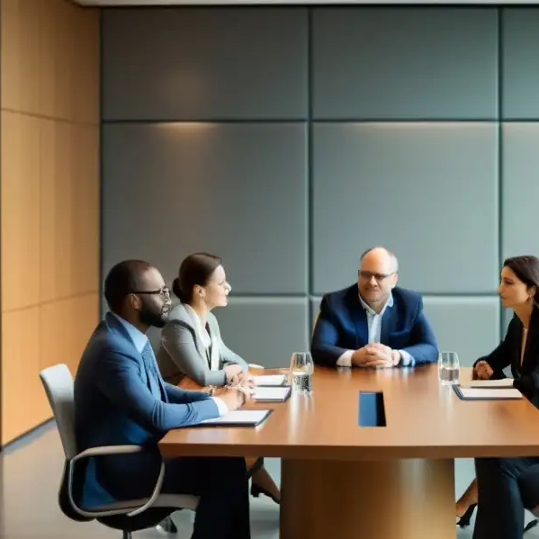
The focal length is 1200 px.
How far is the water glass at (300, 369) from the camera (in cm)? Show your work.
Edge pixels: (303, 351), (298, 391)
Real span ≈ 15.4 cm
Span in the image = √((303 − 298)² + (391 − 351)²) = 40 px
Depth = focal length × real span ÷ span in the image = 1200 × 15.4 ÷ 40 = 462.0 cm
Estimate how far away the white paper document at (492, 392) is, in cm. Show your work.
Edge pixels: (455, 392), (522, 395)
Real span ≈ 25.4 cm
Span in the image = √((522 − 455)² + (395 − 392)²) = 67 px
Depth = focal length × real span ÷ span in the image = 1200 × 25.4 ÷ 67 = 454.9 cm
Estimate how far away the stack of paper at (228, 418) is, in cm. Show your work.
Edge pixels: (199, 422), (266, 419)
Real span ≈ 21.2 cm
Span in the image = √((266 − 199)² + (422 − 419)²) = 67 px
Depth = focal length × real span ÷ span in the image = 1200 × 21.2 ÷ 67 = 379.7 cm
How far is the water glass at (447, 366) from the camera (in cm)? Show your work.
Edge pixels: (449, 352), (449, 385)
Real span ≈ 13.4 cm
Span in the image = 385 − 352 = 33 px
Depth = focal length × real span ÷ span in the image = 1200 × 13.4 ÷ 33 = 487.3 cm
